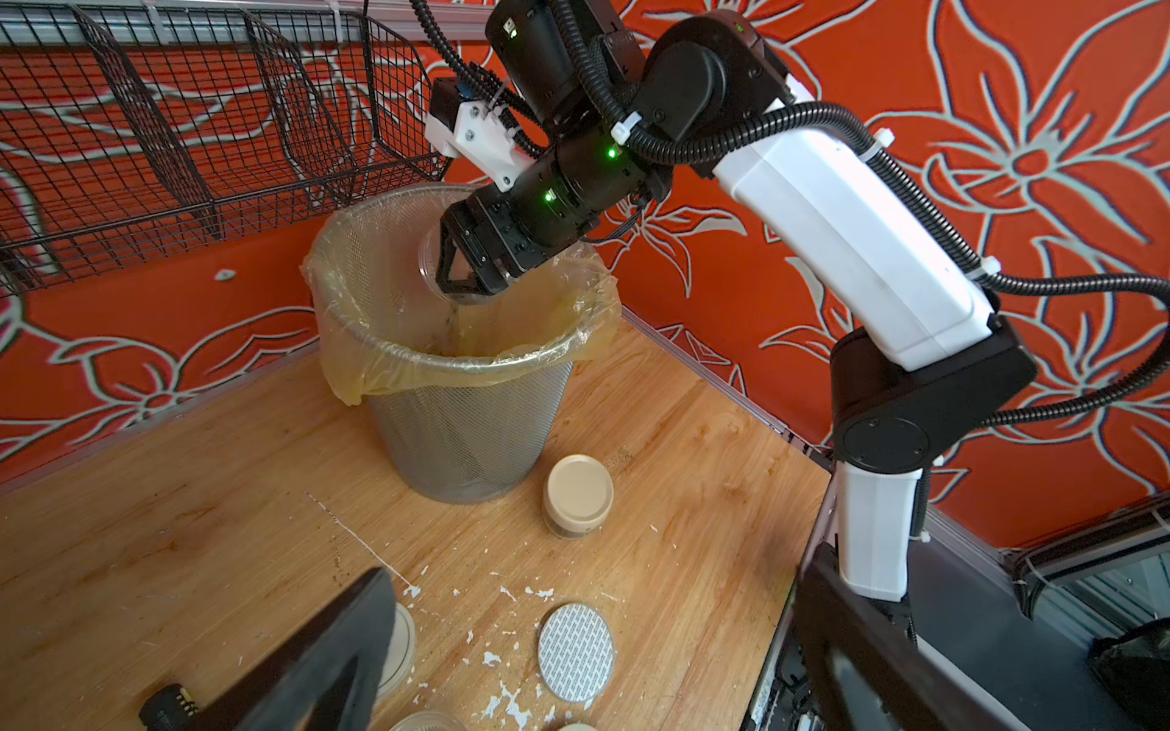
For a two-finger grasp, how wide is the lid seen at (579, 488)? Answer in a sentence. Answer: Side to side, the width of the lid seen at (579, 488) is about 8 centimetres.
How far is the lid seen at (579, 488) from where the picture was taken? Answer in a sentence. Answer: The distance from the camera to the lid seen at (579, 488) is 48 centimetres.
